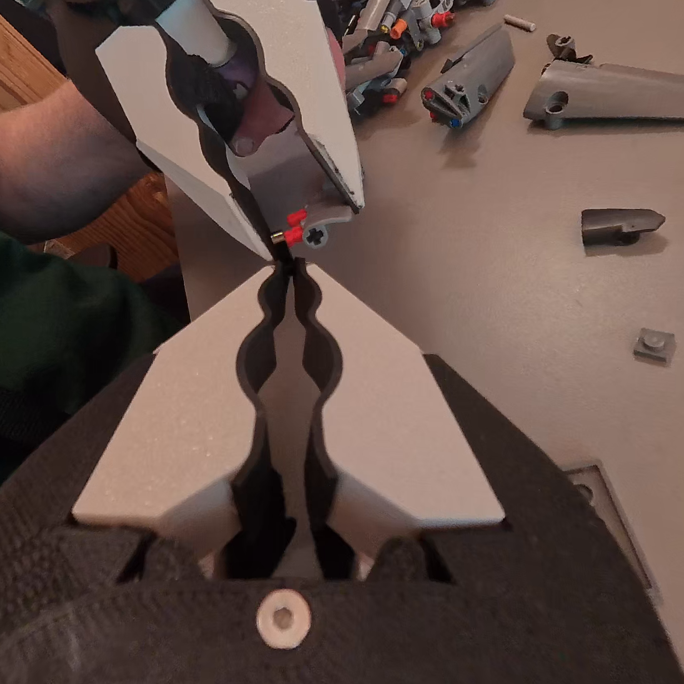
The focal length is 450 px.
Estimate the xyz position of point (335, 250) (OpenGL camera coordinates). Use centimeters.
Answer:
(-0.5, 4.9, -22.9)

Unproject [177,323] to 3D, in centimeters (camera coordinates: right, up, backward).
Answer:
(-10.9, 1.4, -28.2)

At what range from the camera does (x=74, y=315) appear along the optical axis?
0.720ft

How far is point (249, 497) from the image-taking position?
0.073m

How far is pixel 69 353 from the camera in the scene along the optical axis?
8.11 inches

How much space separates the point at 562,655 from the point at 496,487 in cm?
2.3

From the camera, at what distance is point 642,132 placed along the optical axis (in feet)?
0.586

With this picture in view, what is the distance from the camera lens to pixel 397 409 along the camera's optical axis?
0.276 ft

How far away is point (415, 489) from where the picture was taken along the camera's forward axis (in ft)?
0.234

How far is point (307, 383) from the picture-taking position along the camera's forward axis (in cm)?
19.9

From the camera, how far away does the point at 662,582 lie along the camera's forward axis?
12.3cm

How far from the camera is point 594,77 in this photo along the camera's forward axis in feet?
0.605

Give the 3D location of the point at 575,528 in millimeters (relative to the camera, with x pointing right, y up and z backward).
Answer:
(32, -25, -69)

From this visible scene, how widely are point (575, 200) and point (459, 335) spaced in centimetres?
6.8

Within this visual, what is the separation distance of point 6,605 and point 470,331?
0.508ft
